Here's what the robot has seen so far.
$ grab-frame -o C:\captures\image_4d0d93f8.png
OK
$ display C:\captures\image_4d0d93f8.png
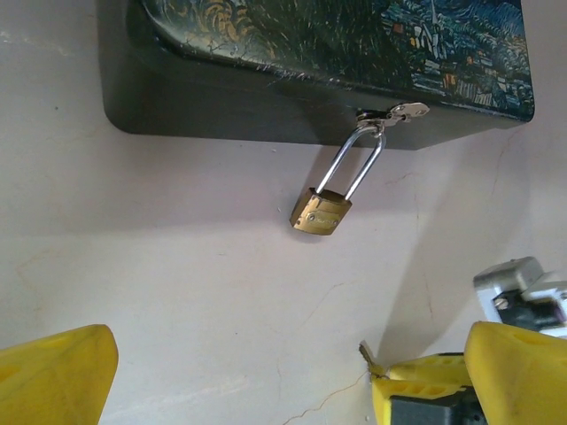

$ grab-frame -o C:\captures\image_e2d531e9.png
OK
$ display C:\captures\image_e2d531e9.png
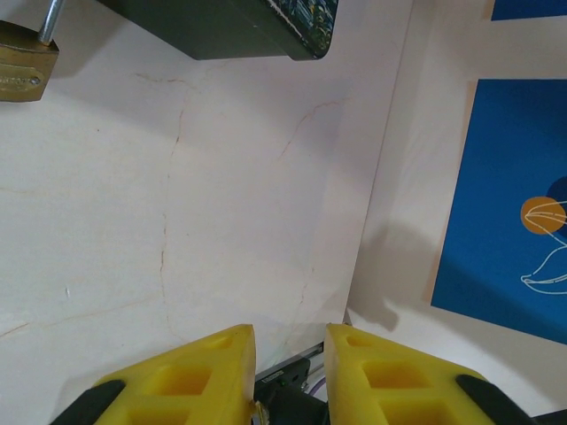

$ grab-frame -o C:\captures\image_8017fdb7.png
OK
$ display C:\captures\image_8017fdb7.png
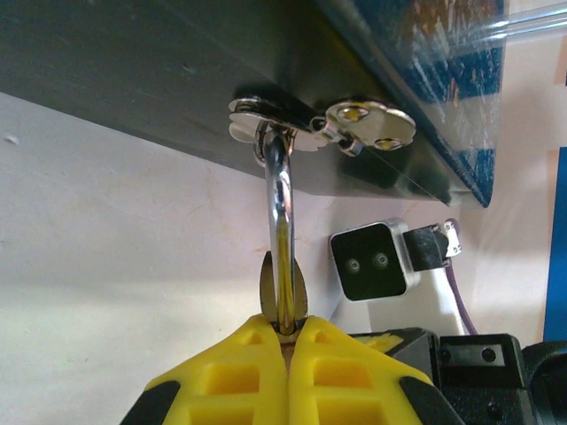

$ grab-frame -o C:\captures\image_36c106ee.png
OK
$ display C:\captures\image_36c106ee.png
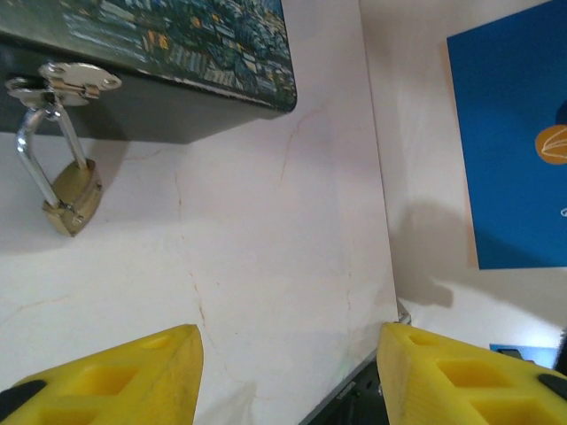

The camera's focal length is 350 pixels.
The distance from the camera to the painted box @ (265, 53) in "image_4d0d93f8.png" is 11cm.
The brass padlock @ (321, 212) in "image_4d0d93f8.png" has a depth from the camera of 20cm.
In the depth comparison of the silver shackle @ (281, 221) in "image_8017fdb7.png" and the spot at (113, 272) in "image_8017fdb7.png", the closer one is the silver shackle @ (281, 221) in "image_8017fdb7.png".
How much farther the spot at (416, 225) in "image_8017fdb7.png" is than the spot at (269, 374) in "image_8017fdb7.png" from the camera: 30cm.
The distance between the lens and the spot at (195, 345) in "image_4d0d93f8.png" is 17cm.
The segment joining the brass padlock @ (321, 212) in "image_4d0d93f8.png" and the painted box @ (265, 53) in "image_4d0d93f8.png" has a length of 11cm.
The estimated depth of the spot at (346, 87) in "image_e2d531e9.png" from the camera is 43cm.
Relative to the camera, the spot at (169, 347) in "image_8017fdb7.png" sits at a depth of 12cm.
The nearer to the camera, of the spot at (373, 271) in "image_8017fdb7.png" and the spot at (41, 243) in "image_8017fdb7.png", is the spot at (41, 243) in "image_8017fdb7.png".
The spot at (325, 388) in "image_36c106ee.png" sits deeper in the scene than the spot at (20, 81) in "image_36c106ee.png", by 25cm.
